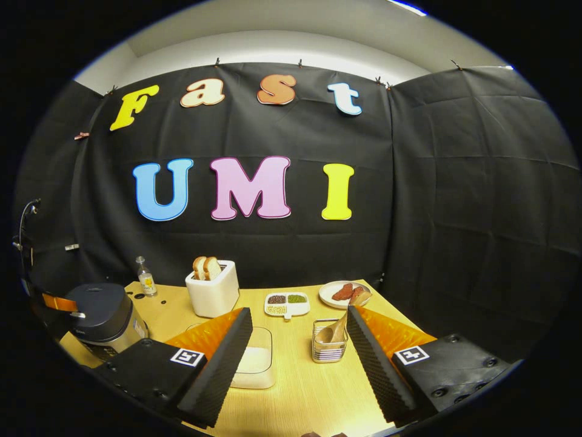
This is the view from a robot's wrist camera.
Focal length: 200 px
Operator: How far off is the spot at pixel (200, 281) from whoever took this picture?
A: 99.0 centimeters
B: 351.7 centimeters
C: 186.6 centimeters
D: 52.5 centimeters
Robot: D
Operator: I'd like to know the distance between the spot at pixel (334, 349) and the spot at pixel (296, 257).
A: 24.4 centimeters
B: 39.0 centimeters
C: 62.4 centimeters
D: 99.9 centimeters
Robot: C
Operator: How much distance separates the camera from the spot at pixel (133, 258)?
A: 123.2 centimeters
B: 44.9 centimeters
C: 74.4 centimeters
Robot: C
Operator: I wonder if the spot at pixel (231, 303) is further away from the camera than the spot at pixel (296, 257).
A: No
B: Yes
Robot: A
